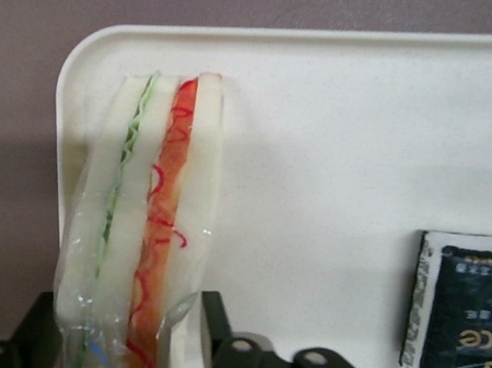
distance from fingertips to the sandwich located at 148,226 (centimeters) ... 3.4
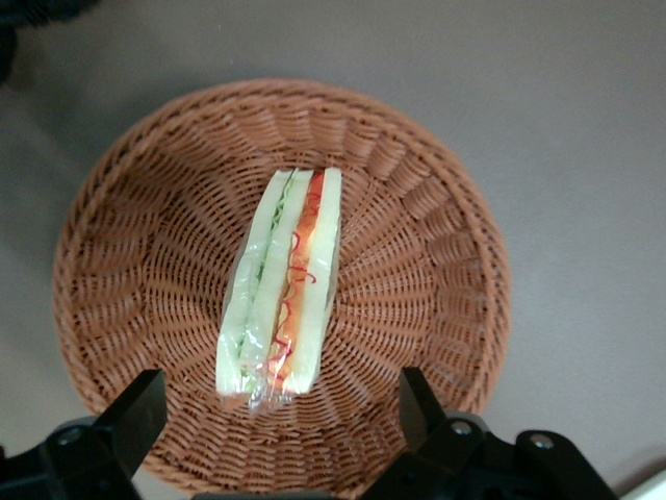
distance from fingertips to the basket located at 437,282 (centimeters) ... 16.1
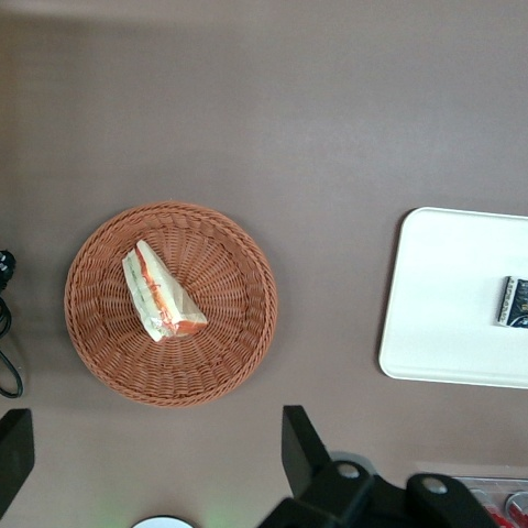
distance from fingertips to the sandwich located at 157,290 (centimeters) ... 37.8
